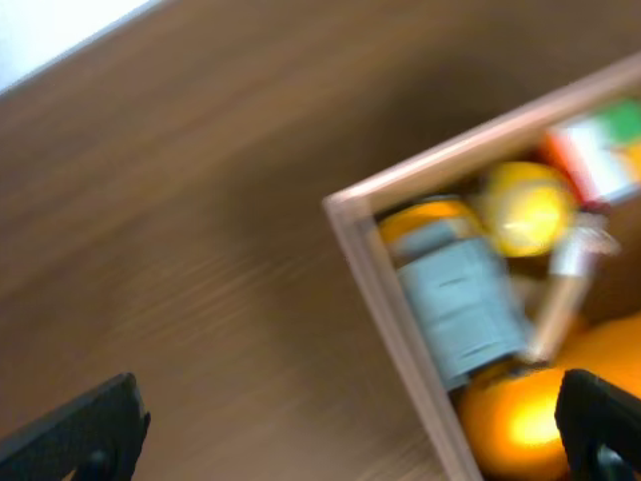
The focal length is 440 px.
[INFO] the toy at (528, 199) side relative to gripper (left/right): right
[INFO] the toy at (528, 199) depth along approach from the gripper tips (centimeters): 16
